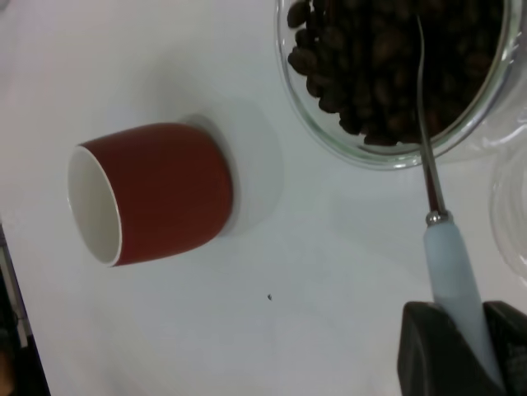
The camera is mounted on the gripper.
- What distance separates the red cup at pixel (x=151, y=186) from the camera? Roughly is fine.
- It's roughly 0.30 m from the lens.
- width check, the red cup at pixel (x=151, y=186) vs 0.2 m: is it wider
Answer yes or no.
- No
